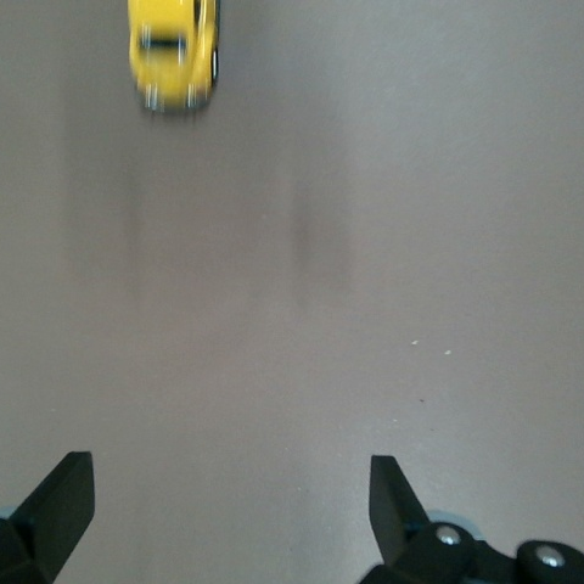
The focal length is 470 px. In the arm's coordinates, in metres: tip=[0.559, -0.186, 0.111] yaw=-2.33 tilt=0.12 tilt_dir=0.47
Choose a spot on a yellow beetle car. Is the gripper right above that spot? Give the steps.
Yellow beetle car: at (173, 43)
Spot straight below the gripper: (269, 380)
Gap right in the picture ≈ -0.040 m
Gap up in the picture ≈ 0.177 m
Picture right, in the arm's axes = (cos(yaw), sin(yaw)) = (cos(-2.33), sin(-2.33)) = (-0.688, -0.725)
Picture up, in the arm's axes = (-sin(yaw), cos(yaw)) = (0.725, -0.688)
Move = gap right · picture right + gap up · picture up = -0.040 · (-0.688, -0.725) + 0.177 · (0.725, -0.688) = (0.156, -0.093) m
New position = tip + move = (0.559, -0.186) + (0.156, -0.093) = (0.715, -0.279) m
Length of the move = √(0.156² + (-0.093)²) = 0.182 m
Lined up (within 0.02 m)? 0.182 ≥ 0.02, so no
